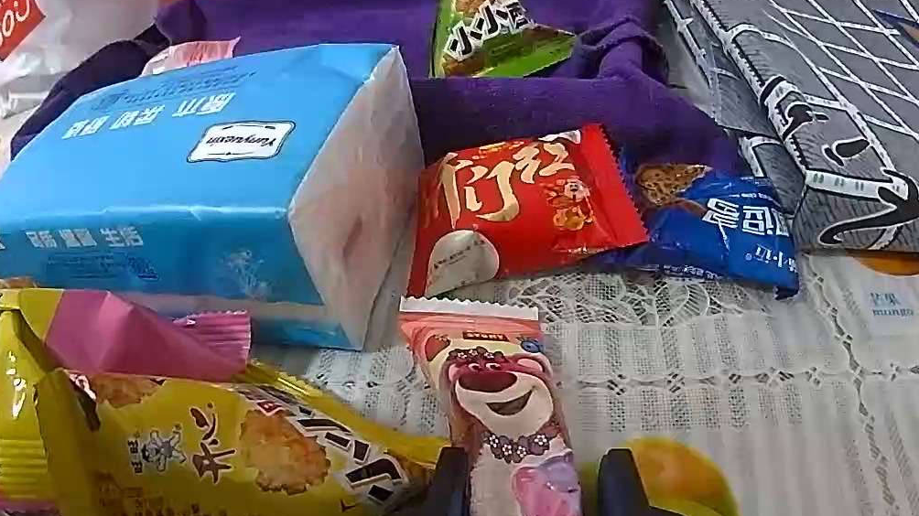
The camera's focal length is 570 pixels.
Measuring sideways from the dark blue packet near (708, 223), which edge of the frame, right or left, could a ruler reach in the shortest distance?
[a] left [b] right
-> [b] right
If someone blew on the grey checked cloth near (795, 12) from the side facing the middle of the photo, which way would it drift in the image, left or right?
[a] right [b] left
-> [a] right
